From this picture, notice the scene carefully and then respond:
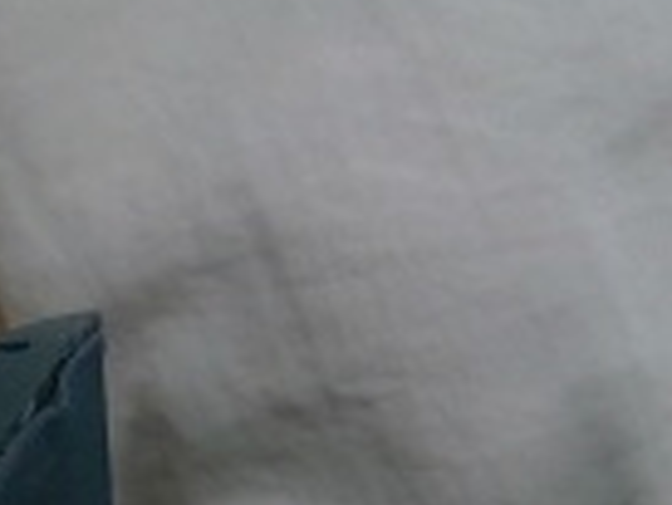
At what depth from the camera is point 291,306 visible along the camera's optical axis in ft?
0.34

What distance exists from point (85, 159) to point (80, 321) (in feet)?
0.05

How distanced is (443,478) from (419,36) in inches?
1.87

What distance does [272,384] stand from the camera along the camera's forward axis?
0.336ft

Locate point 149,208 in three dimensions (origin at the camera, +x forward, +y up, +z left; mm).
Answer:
(105, 4, 18)

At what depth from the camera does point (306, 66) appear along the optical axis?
11.2 cm

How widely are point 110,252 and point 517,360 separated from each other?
42mm

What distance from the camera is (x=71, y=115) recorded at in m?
0.11

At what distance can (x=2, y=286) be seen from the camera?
10.3 cm

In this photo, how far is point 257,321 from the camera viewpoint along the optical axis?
0.340 ft

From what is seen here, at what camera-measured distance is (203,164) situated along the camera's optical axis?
10.7 centimetres

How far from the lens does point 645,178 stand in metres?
0.12

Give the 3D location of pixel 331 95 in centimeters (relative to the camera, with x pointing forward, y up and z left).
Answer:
(11.2, 1.6, 0.1)

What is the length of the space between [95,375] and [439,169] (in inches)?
1.66

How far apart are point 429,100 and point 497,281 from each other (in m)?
0.02

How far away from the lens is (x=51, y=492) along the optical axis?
7.7 centimetres

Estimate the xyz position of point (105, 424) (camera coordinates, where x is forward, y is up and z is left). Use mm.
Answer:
(96, -16, 21)
